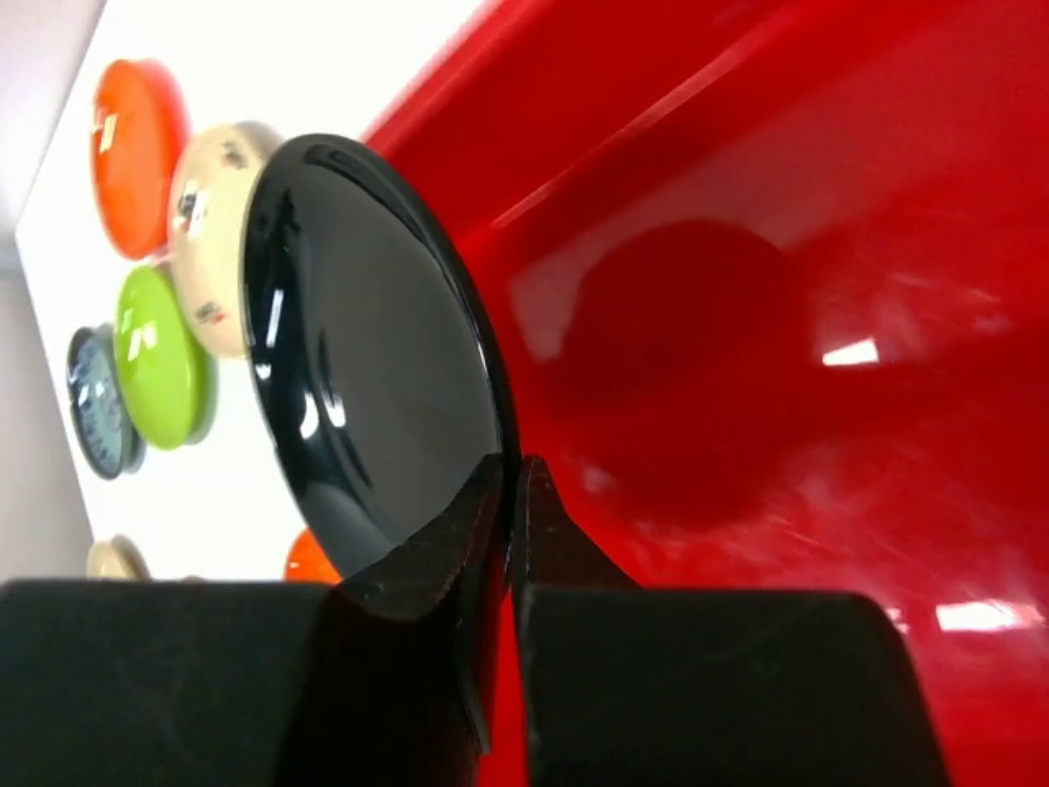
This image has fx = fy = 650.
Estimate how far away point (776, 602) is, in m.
0.03
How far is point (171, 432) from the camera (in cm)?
51.1
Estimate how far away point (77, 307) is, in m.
0.66
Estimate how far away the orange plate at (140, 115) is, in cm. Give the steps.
Physical span ≈ 14.5 cm
Edges: (139, 61), (139, 258)
Apparent span = 258 - 61 = 197 px
Depth = focal length * physical span / apparent span = 650 * 14.5 / 197 = 47.8 cm
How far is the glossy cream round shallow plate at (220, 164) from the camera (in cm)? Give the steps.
Physical span ≈ 14.9 cm
Edges: (200, 341), (222, 125)
Apparent span = sqrt((222 - 200)^2 + (341 - 125)^2) = 217 px
Depth = focal length * physical span / apparent span = 650 * 14.9 / 217 = 44.6 cm
